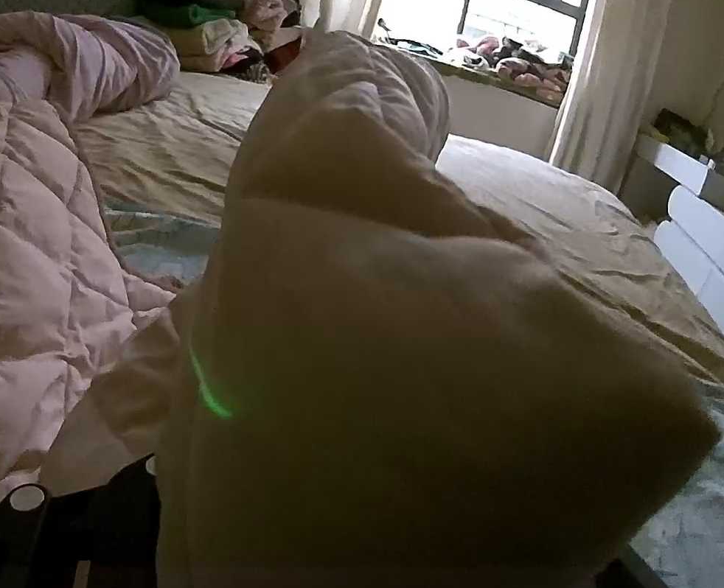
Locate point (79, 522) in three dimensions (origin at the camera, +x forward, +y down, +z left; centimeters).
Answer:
(5.9, 4.1, 4.7)

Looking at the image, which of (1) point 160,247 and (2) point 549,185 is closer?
(1) point 160,247

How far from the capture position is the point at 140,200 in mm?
598

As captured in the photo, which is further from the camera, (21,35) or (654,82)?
(654,82)

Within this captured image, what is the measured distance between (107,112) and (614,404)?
4.090 feet

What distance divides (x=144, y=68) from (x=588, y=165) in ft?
7.808

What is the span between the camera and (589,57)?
207.5 centimetres

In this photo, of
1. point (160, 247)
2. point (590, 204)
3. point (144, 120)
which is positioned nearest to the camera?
point (160, 247)

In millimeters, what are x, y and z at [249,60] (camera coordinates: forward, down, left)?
(1840, -1079, 493)

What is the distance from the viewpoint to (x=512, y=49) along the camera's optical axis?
240.2 centimetres

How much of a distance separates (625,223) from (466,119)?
5.510 feet

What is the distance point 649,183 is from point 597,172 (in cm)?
35.6

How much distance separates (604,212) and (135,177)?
117.1 cm

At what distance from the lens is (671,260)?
1762mm

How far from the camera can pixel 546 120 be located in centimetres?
244.3

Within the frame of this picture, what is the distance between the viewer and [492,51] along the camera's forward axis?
248.9 centimetres

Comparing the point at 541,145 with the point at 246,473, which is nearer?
the point at 246,473

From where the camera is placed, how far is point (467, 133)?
258.8cm

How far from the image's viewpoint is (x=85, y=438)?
111 mm

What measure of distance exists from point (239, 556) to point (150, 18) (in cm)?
216.5

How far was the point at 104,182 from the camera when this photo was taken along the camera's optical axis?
0.628 metres

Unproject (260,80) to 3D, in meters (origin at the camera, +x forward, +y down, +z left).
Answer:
(1.871, -0.977, 0.443)

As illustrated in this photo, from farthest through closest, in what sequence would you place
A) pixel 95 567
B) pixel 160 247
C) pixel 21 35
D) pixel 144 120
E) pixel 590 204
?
pixel 590 204 > pixel 144 120 > pixel 21 35 > pixel 160 247 > pixel 95 567
